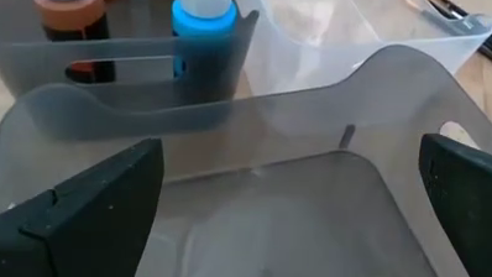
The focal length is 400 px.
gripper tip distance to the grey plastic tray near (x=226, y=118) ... 10.9 cm
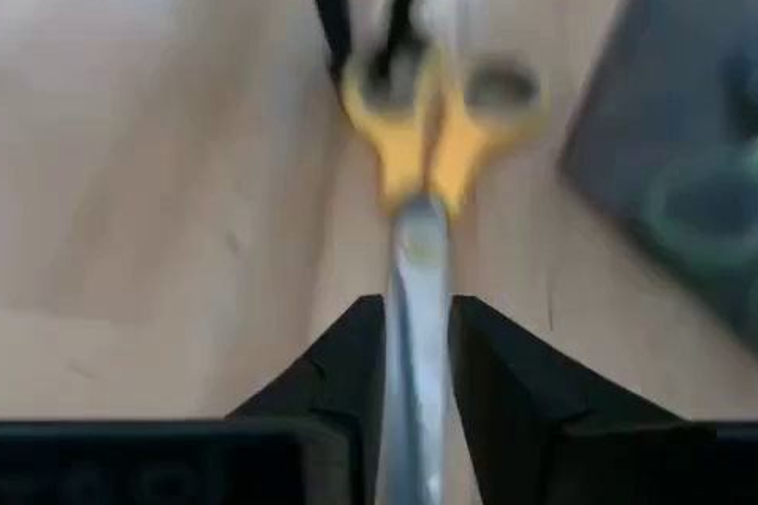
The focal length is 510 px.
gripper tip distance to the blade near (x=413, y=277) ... 4.9 cm
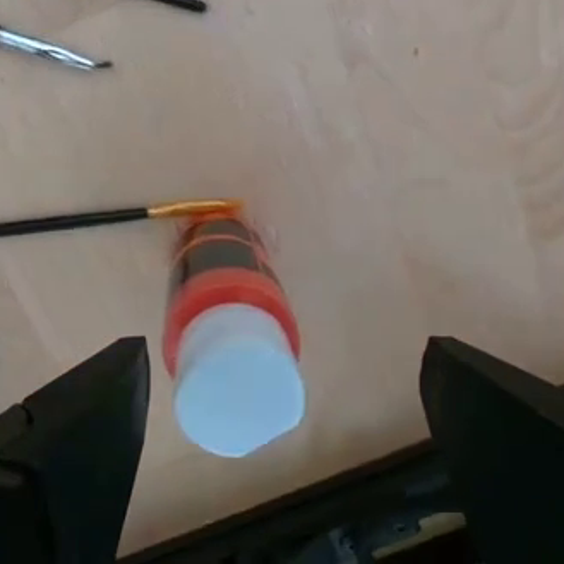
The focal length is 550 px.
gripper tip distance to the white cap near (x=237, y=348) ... 0.8 cm
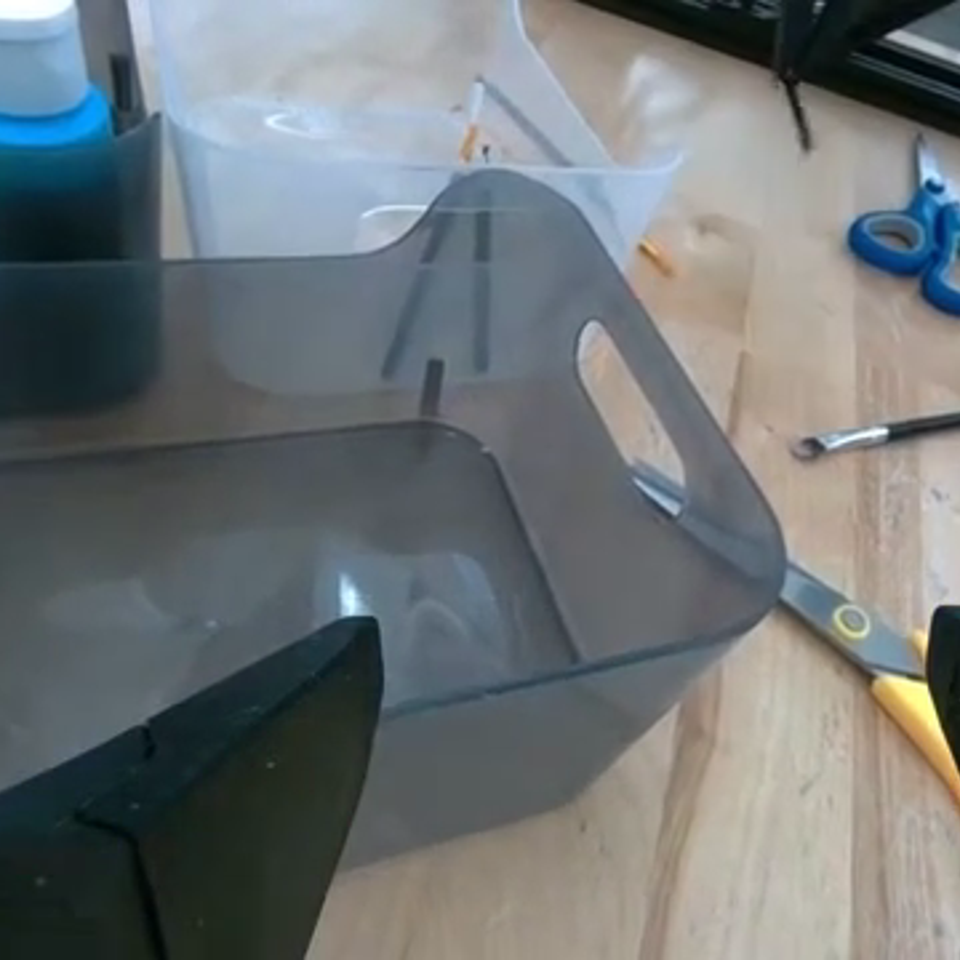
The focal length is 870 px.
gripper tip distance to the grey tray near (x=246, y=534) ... 15.6 cm
